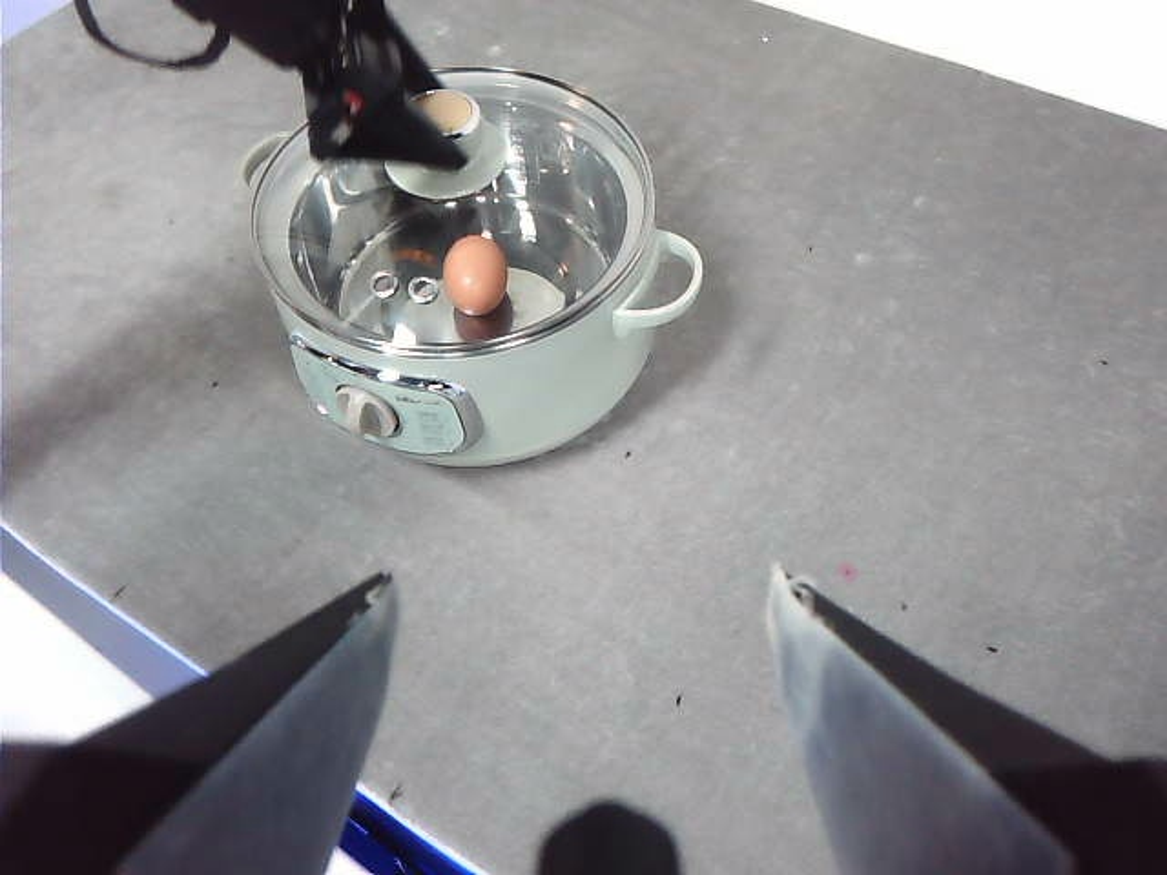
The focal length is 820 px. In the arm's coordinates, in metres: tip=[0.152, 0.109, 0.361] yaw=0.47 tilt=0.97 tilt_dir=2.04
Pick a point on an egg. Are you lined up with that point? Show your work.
Egg: pixel (476, 274)
Spot straight below the gripper: (586, 870)
Offset right in the picture: about -0.074 m
Offset up in the picture: about 0.320 m
Picture right, in the arm's axes = (cos(yaw), sin(yaw)) = (cos(0.47), sin(0.47)) = (0.892, 0.453)
Picture up, in the arm's axes = (-sin(yaw), cos(yaw)) = (-0.453, 0.892)
Move = offset right * picture right + offset up * picture up = -0.074 * (0.892, 0.453) + 0.320 * (-0.453, 0.892) = (-0.211, 0.252) m
Goal = tip + move = (0.152, 0.109) + (-0.211, 0.252) = (-0.059, 0.361) m
Length of the move = sqrt((-0.211)^2 + 0.252^2) = 0.329 m
Lined up (within 0.02 m)? 0.329 >= 0.02, so no
